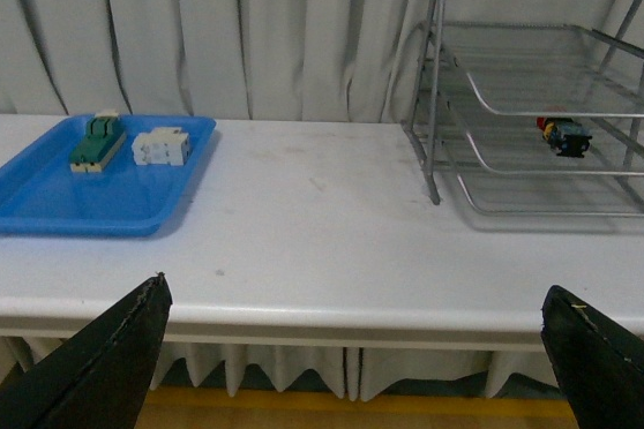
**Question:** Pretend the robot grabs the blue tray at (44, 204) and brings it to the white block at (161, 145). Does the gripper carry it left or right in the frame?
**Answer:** right

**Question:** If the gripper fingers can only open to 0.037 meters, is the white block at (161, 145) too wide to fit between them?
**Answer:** yep

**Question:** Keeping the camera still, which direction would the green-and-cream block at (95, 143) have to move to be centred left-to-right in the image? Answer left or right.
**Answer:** right

